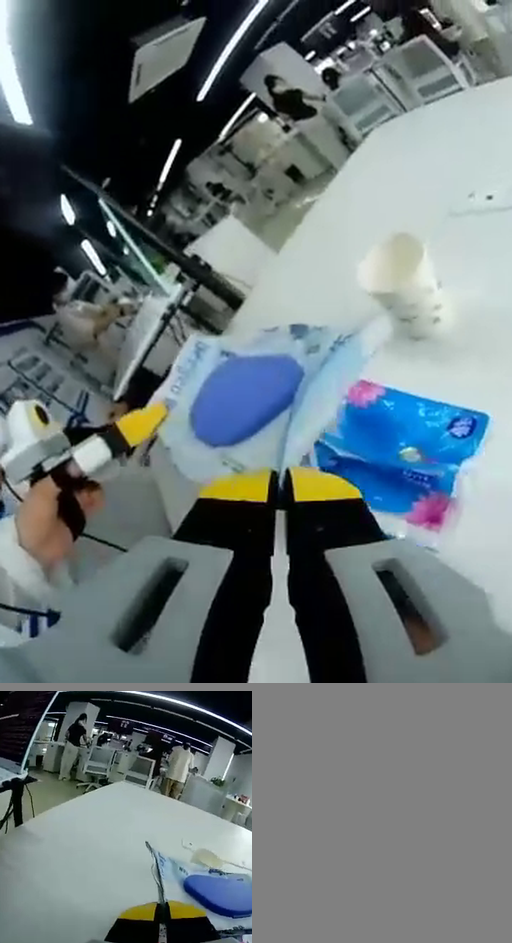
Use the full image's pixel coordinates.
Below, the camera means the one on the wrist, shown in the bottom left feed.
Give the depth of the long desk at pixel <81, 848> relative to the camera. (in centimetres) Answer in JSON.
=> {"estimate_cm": 37.0}
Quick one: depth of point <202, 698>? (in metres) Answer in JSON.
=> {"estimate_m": 2.821}
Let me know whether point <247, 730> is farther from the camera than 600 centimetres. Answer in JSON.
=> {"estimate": false}
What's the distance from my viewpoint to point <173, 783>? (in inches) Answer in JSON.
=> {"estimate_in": 105.3}
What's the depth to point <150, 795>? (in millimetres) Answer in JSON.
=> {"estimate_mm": 954}
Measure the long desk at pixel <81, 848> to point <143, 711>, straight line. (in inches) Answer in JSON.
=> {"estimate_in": 244.5}
